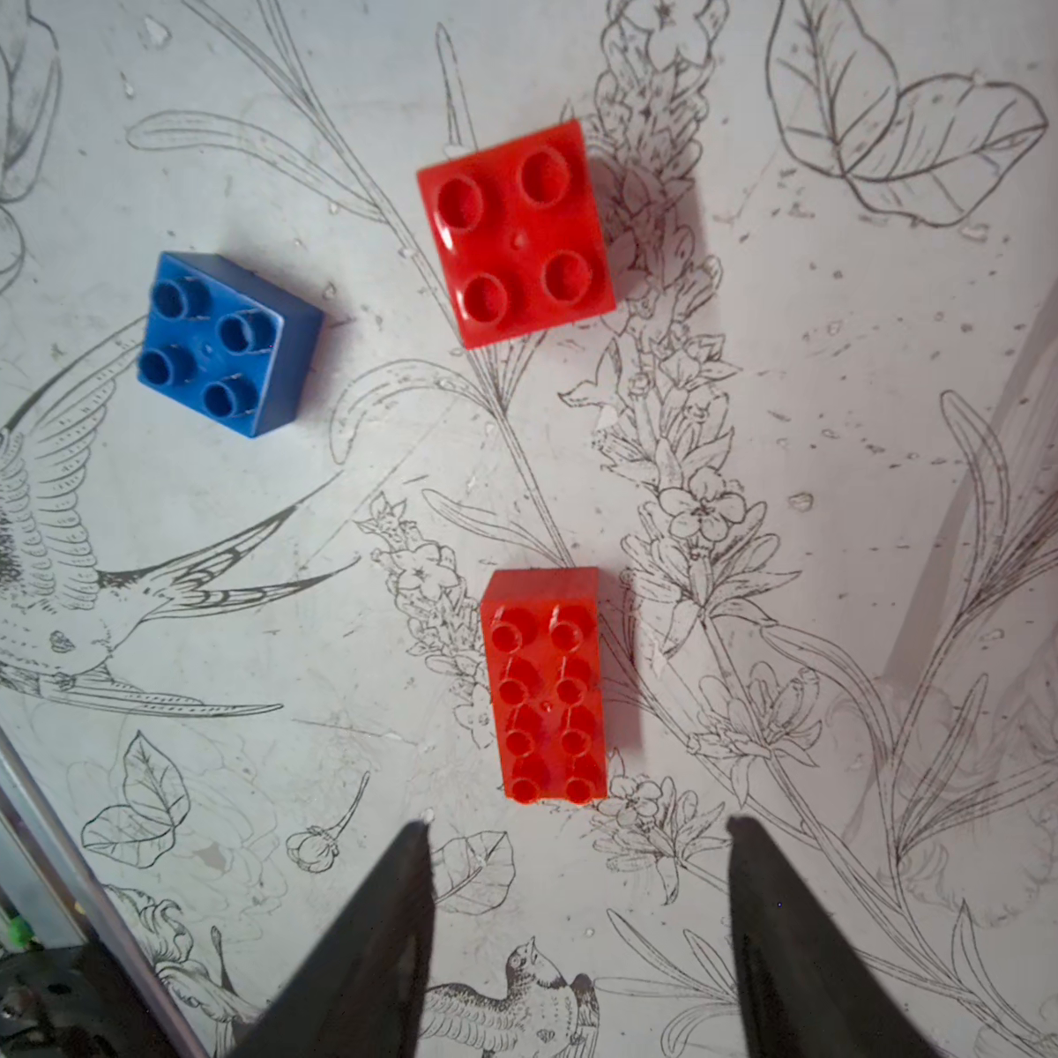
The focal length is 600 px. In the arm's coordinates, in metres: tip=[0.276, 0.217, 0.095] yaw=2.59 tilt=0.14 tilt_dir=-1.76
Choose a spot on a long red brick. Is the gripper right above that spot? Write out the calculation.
Long red brick: pixel (547, 685)
Going straight down, the gripper lands at: (595, 630)
Error right in the image ≈ -0.014 m
Error up in the image ≈ -0.017 m
Image right, in the arm's axes = (cos(yaw), sin(yaw)) = (cos(2.59), sin(2.59)) = (-0.852, 0.524)
Image up, in the arm's axes = (-sin(yaw), cos(yaw)) = (-0.524, -0.852)
Move = error right × image right + error up × image up = -0.014 × (-0.852, 0.524) + (-0.017) × (-0.524, -0.852) = (0.021, 0.007) m
Target = tip + move = (0.276, 0.217) + (0.021, 0.007) = (0.297, 0.224) m
Distance to move = √(0.021² + 0.007²) = 0.022 m
Lined up (within 0.02 m)? 0.022 ≥ 0.02, so no
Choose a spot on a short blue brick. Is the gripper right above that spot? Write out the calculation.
Short blue brick: pixel (225, 346)
Going straight down, the gripper lands at: (595, 630)
Error right in the image ≈ -0.088 m
Error up in the image ≈ 0.069 m
Image right, in the arm's axes = (cos(yaw), sin(yaw)) = (cos(2.59), sin(2.59)) = (-0.852, 0.524)
Image up, in the arm's axes = (-sin(yaw), cos(yaw)) = (-0.524, -0.852)
Move = error right × image right + error up × image up = -0.088 × (-0.852, 0.524) + 0.069 × (-0.524, -0.852) = (0.039, -0.105) m
Target = tip + move = (0.276, 0.217) + (0.039, -0.105) = (0.315, 0.112) m
Distance to move = √(0.039² + (-0.105)²) = 0.112 m
Lined up (within 0.02 m)? 0.112 ≥ 0.02, so no
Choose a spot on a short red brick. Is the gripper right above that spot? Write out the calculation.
Short red brick: pixel (516, 235)
Going straight down, the gripper lands at: (595, 630)
Error right in the image ≈ -0.016 m
Error up in the image ≈ 0.090 m
Image right, in the arm's axes = (cos(yaw), sin(yaw)) = (cos(2.59), sin(2.59)) = (-0.852, 0.524)
Image up, in the arm's axes = (-sin(yaw), cos(yaw)) = (-0.524, -0.852)
Move = error right × image right + error up × image up = -0.016 × (-0.852, 0.524) + 0.090 × (-0.524, -0.852) = (-0.034, -0.085) m
Target = tip + move = (0.276, 0.217) + (-0.034, -0.085) = (0.242, 0.132) m
Distance to move = √((-0.034)² + (-0.085)²) = 0.092 m
Lined up (within 0.02 m)? 0.092 ≥ 0.02, so no
